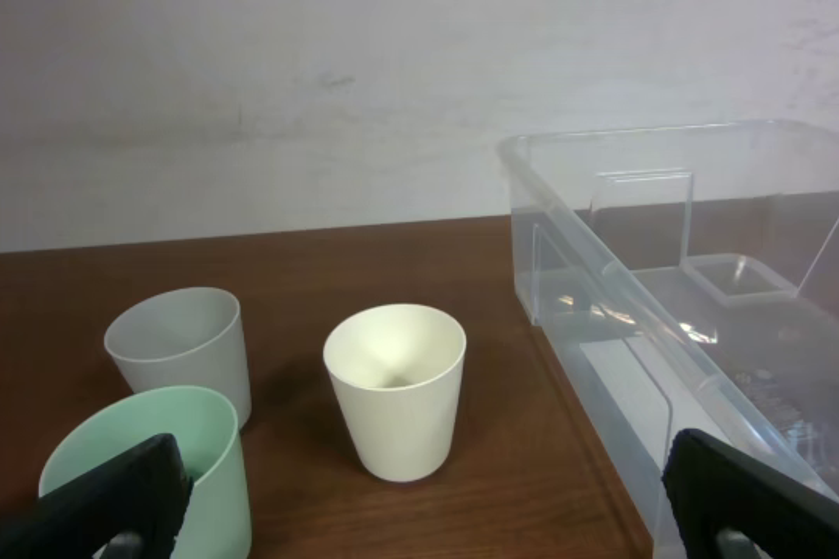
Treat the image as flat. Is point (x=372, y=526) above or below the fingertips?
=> Below.
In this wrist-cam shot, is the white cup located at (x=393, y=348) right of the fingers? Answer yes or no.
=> No.
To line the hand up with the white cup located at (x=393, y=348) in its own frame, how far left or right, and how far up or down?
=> 2.3 centimetres to the left, 10.4 centimetres down.
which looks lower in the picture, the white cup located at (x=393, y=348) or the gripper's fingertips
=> The gripper's fingertips.
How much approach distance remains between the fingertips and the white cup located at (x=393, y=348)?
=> 19.3 centimetres.
